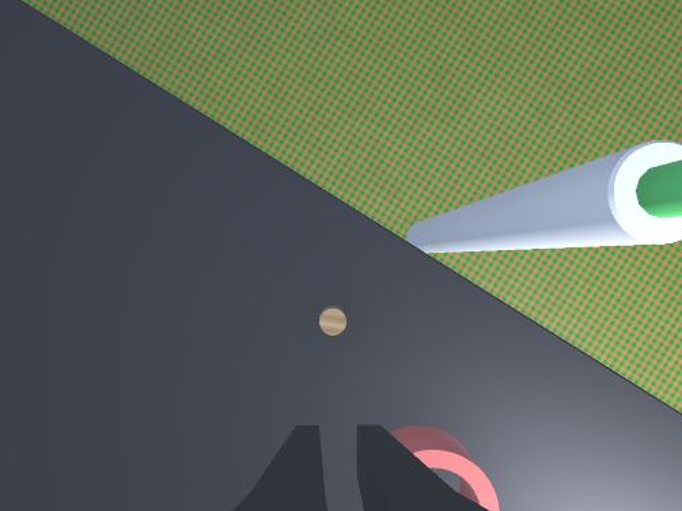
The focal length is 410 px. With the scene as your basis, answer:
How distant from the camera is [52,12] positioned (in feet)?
3.651

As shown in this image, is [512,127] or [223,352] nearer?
[223,352]

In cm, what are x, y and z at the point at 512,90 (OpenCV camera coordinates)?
(47.8, -46.4, 119.0)

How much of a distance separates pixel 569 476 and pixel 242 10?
1276 millimetres

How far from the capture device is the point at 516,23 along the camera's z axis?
1192 mm

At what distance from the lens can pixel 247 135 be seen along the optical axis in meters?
1.145

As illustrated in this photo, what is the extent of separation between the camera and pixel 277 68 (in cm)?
115.1

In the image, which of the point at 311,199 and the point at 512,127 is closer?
the point at 311,199

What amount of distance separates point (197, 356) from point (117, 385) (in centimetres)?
8.0

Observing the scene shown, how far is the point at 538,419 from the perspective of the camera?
0.385 metres

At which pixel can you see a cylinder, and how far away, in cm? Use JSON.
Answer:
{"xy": [332, 320], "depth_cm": 35.4}

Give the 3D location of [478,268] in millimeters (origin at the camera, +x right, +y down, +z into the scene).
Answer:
(385, 37, 1182)

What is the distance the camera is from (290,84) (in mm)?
1153

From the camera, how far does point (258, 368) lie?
370 mm

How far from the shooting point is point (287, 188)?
373 millimetres

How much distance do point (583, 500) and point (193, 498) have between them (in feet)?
1.179

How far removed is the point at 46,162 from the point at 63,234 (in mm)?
69
